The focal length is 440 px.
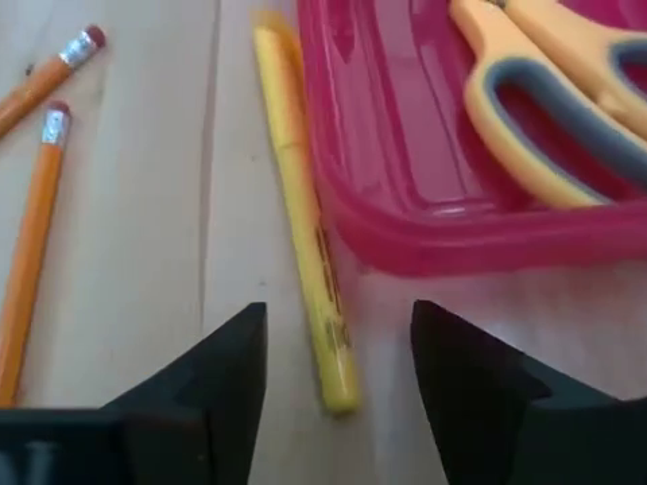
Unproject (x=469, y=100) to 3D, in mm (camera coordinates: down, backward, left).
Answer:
(-44, -137, -44)

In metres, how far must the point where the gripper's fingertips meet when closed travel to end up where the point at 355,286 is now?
0.02

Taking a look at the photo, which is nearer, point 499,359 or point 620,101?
point 499,359

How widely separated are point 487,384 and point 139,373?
0.09m

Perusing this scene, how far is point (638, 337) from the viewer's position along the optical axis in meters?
0.12

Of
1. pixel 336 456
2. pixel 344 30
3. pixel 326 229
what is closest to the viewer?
pixel 336 456

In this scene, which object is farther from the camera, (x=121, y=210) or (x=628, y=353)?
(x=121, y=210)

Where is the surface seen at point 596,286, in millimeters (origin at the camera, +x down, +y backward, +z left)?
(12, -122, -73)

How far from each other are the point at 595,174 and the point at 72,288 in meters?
0.15

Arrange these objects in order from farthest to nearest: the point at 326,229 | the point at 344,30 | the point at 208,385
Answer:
the point at 344,30 > the point at 326,229 > the point at 208,385

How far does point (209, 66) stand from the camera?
0.16 meters

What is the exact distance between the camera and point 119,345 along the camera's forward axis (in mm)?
117

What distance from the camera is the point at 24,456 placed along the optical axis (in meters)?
0.03

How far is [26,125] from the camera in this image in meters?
0.15

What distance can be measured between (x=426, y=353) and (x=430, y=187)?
0.184ft

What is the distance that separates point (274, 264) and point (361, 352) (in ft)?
0.11

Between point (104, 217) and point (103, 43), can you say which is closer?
point (104, 217)

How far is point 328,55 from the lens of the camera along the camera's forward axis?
0.496 ft

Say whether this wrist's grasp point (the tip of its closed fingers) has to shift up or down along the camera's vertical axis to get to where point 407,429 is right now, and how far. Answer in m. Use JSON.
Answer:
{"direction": "down", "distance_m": 0.026}

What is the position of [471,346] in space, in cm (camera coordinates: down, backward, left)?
(1.9, -8.0, -2.6)

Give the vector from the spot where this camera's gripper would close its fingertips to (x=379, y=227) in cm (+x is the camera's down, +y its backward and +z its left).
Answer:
(-2.3, -0.4, -1.2)

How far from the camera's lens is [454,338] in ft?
0.28

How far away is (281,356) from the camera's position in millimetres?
115

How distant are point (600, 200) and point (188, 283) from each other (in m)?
0.11

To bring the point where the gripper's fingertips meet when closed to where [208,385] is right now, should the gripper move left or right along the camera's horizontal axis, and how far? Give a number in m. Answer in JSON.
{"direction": "left", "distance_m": 0.019}

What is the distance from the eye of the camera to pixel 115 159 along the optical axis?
0.14 metres

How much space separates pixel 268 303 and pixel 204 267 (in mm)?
23
